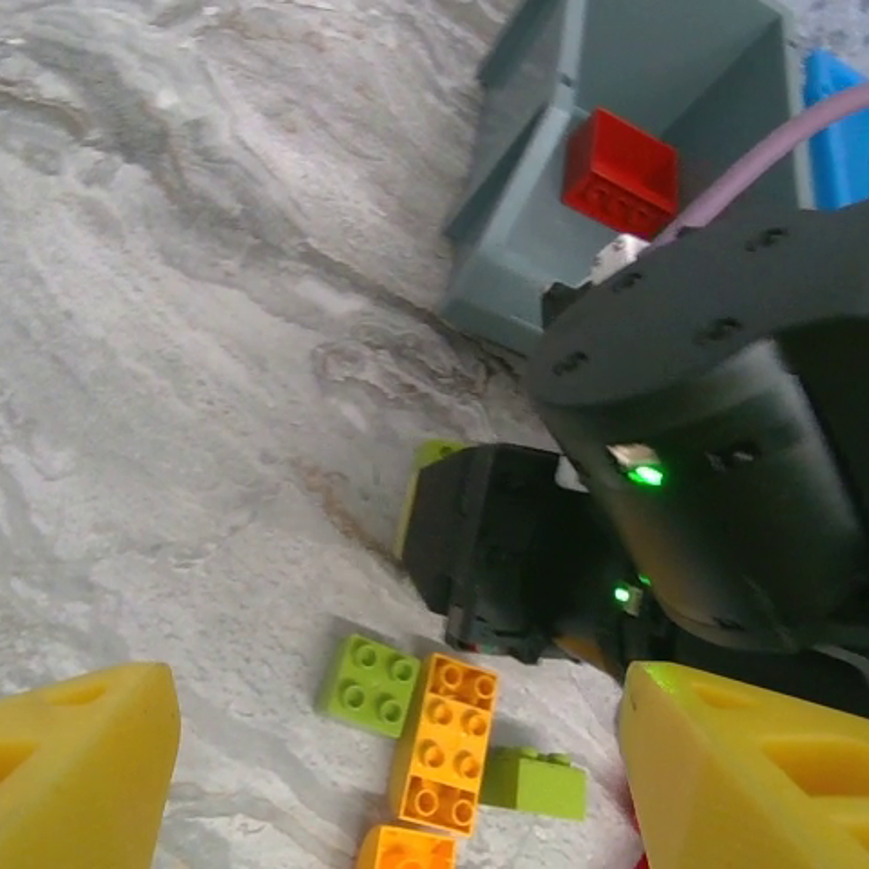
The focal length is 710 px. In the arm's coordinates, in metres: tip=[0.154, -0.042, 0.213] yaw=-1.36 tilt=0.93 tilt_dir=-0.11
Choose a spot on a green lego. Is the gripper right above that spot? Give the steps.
Green lego: pixel (370, 683)
Spot straight below the gripper: (184, 734)
Error right in the image ≈ 0.067 m
Error up in the image ≈ 0.020 m
Image right, in the arm's axes = (cos(yaw), sin(yaw)) = (cos(-1.36), sin(-1.36)) = (0.209, -0.978)
Image up, in the arm's axes = (-sin(yaw), cos(yaw)) = (0.978, 0.209)
Move = error right · image right + error up · image up = 0.067 · (0.209, -0.978) + 0.020 · (0.978, 0.209) = (0.034, -0.061) m
Target = tip + move = (0.154, -0.042) + (0.034, -0.061) = (0.188, -0.103) m
Length of the move = √(0.034² + (-0.061)²) = 0.070 m
Lined up (within 0.02 m)? 0.070 ≥ 0.02, so no
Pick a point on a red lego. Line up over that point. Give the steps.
Red lego: pixel (620, 171)
Spot straight below the gripper: (184, 734)
Error right in the image ≈ 0.218 m
Error up in the image ≈ 0.321 m
Image right, in the arm's axes = (cos(yaw), sin(yaw)) = (cos(-1.36), sin(-1.36)) = (0.209, -0.978)
Image up, in the arm's axes = (-sin(yaw), cos(yaw)) = (0.978, 0.209)
Move = error right · image right + error up · image up = 0.218 · (0.209, -0.978) + 0.321 · (0.978, 0.209) = (0.359, -0.146) m
Target = tip + move = (0.154, -0.042) + (0.359, -0.146) = (0.513, -0.188) m
Length of the move = √(0.359² + (-0.146)²) = 0.388 m
Lined up before the move (within 0.02 m)? 0.388 ≥ 0.02, so no
